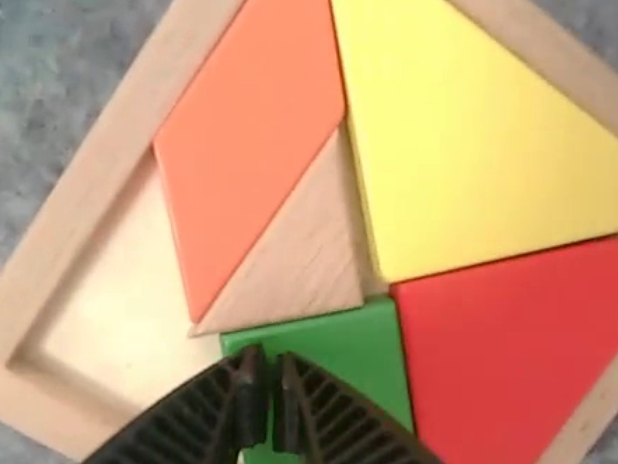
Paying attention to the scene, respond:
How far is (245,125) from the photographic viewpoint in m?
0.116

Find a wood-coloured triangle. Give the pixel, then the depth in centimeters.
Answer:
(299, 267), 12.3 centimeters

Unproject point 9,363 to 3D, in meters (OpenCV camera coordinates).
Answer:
(-0.057, 0.025, 0.119)

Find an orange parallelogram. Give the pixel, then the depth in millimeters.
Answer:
[257,125], 116 millimeters

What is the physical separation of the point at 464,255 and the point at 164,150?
0.198 ft

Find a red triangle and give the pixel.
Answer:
[530,351]

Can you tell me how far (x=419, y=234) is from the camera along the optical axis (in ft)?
0.405

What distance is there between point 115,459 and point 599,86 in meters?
0.109

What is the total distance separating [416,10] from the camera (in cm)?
11.7

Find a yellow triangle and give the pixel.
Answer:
(474, 125)

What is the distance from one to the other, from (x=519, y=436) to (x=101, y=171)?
10.0 centimetres

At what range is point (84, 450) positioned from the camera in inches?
4.80

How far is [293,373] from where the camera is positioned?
0.115m

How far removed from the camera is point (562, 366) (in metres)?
0.132

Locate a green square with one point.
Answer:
(341,365)

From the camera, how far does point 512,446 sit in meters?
0.134

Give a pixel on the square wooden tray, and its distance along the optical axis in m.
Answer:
(69, 202), 0.116 m

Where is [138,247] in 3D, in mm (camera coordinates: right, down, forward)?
(-34, 3, 125)

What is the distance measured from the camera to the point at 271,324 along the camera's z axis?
12.5 cm

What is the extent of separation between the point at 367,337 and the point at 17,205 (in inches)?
2.84
